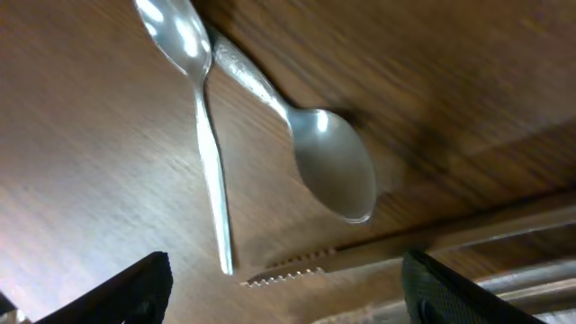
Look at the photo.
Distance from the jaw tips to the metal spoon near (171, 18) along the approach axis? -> That'd be 5.3 cm.
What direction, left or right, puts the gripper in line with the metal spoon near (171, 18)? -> left
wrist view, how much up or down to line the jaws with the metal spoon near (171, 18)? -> Estimate: 7.3 cm up.
